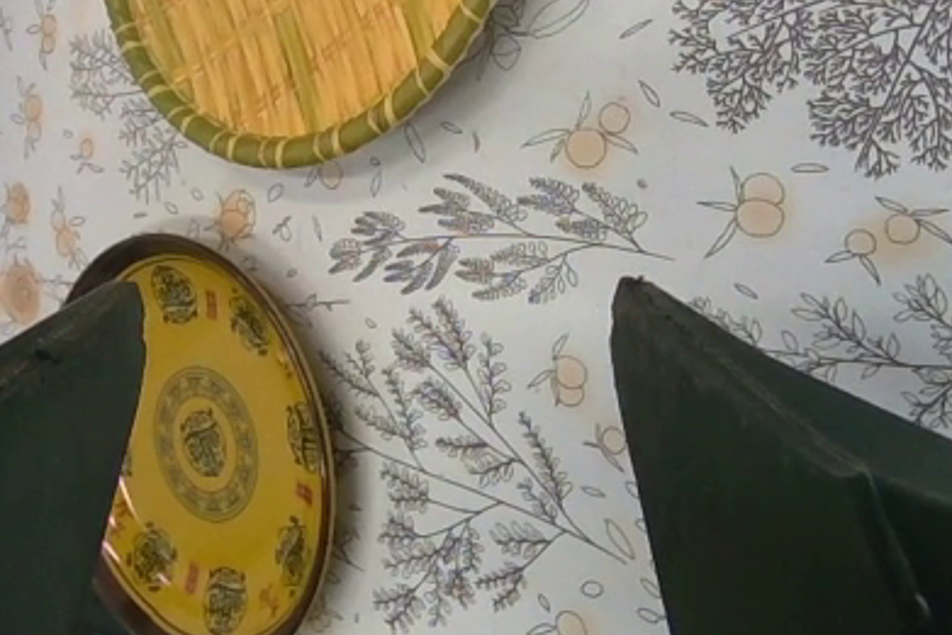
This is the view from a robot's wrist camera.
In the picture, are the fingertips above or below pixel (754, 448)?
above
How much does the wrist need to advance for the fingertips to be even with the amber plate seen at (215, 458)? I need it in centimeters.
roughly 5.9 cm
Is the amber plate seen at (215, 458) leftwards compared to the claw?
yes
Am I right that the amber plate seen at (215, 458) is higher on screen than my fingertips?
no
